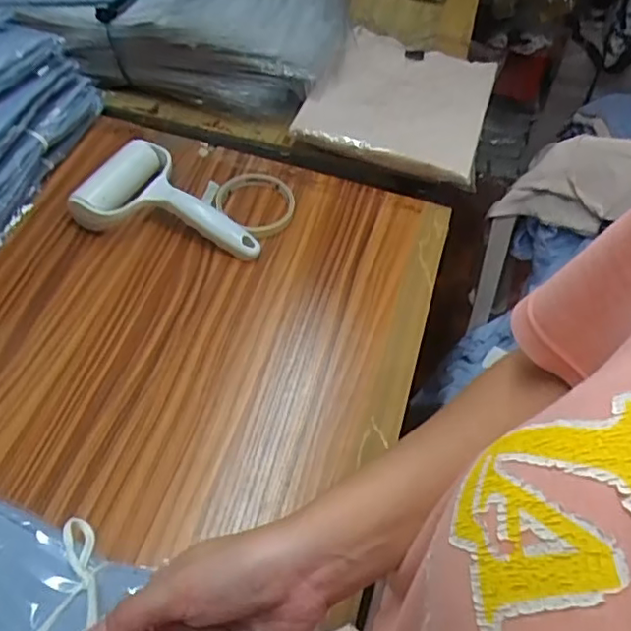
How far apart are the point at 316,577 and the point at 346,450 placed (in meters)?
0.209

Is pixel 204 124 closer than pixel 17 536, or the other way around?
pixel 17 536

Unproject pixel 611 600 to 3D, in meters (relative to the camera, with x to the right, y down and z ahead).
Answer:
(0.072, 0.069, 0.148)

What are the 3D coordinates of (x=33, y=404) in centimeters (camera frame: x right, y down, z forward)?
(-23.7, 7.5, 51.1)

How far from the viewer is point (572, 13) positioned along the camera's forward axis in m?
1.757

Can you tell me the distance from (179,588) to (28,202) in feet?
1.545

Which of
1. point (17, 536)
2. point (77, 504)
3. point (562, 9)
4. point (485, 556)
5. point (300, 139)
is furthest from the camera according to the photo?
point (562, 9)

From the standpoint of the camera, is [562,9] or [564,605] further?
[562,9]

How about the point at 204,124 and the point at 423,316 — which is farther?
the point at 204,124

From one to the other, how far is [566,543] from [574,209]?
931 millimetres

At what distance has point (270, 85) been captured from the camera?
0.709 m

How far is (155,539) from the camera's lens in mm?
452

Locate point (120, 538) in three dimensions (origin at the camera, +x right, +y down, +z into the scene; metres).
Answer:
(-0.144, 0.165, 0.449)

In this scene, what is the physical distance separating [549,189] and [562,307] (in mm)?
772

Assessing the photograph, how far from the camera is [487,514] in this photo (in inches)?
7.30

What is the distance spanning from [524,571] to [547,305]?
166 millimetres

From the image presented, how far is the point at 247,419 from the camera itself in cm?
52.0

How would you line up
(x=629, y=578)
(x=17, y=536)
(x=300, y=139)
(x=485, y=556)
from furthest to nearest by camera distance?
1. (x=300, y=139)
2. (x=17, y=536)
3. (x=485, y=556)
4. (x=629, y=578)

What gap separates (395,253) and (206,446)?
28.2cm

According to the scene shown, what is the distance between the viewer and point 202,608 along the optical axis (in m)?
0.288

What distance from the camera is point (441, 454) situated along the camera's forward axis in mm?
333

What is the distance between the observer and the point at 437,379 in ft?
3.719

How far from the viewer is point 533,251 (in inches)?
41.66
